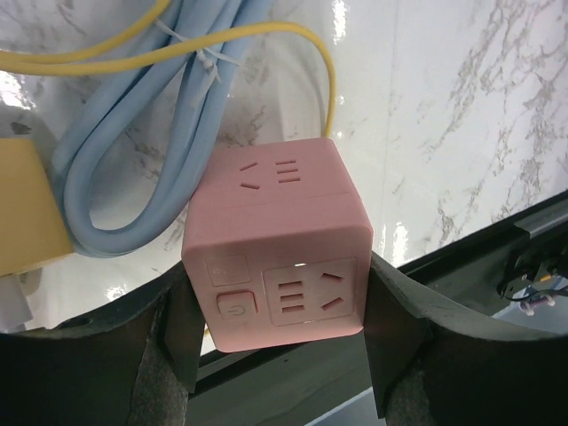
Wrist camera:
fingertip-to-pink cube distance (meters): 0.047
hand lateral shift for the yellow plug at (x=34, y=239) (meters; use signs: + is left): 0.082
